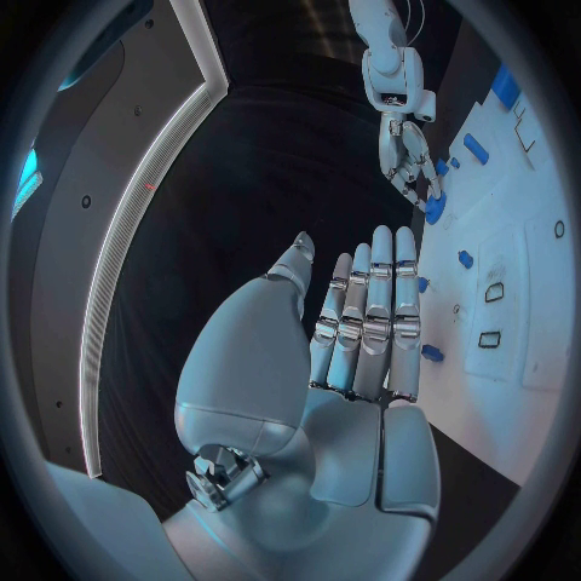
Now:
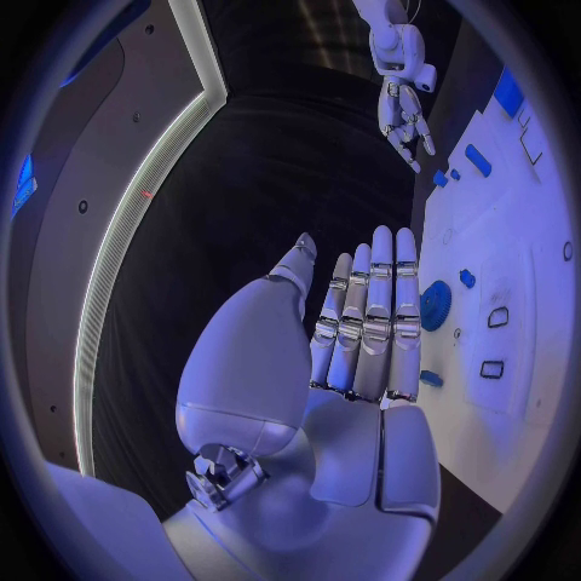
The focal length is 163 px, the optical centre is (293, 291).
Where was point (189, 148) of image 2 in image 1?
[191, 140]
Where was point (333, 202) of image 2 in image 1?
[336, 191]
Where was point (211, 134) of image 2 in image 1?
[212, 126]
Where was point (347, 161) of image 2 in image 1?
[350, 151]
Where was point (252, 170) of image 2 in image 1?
[255, 160]
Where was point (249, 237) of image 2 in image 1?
[253, 226]
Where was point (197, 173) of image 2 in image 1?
[200, 164]
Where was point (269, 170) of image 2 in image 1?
[272, 159]
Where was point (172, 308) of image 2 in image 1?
[177, 297]
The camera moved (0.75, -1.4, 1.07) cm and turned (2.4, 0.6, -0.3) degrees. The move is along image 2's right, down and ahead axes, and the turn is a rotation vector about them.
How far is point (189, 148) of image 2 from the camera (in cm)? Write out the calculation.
In image 1: (191, 140)
Lens distortion: too large to triangulate
Estimated depth: about 89.4 cm
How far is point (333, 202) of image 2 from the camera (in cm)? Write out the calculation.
In image 1: (336, 191)
Lens distortion: too large to triangulate
Estimated depth: about 68.2 cm
